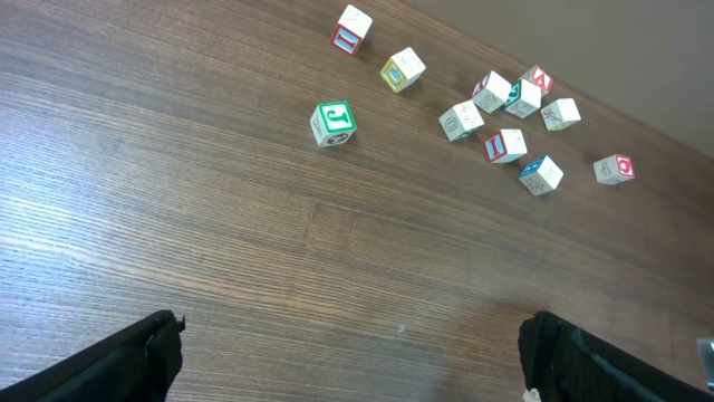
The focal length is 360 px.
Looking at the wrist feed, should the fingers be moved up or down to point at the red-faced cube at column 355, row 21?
Up.

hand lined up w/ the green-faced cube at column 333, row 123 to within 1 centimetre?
No.

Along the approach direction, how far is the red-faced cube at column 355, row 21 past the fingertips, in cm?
About 34 centimetres.

